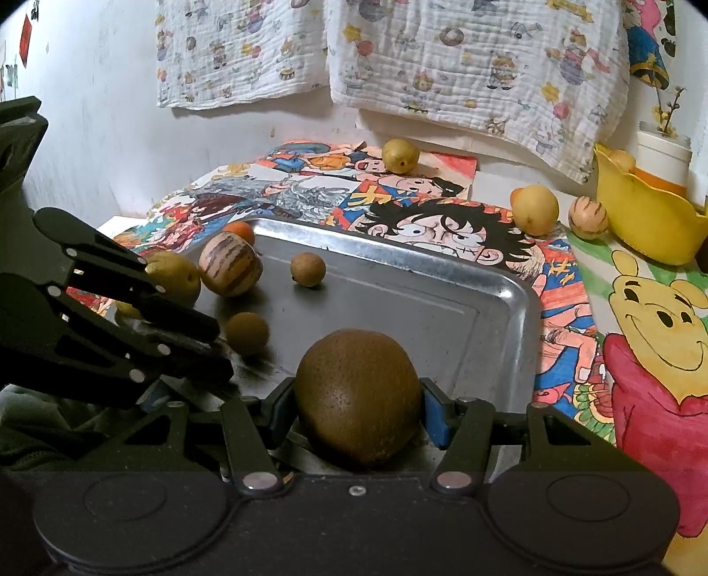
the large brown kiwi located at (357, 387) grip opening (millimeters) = 47
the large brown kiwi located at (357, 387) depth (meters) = 0.11
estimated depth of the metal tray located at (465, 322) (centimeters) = 23
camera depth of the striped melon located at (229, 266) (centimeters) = 22
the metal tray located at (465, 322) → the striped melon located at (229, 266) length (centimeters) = 17
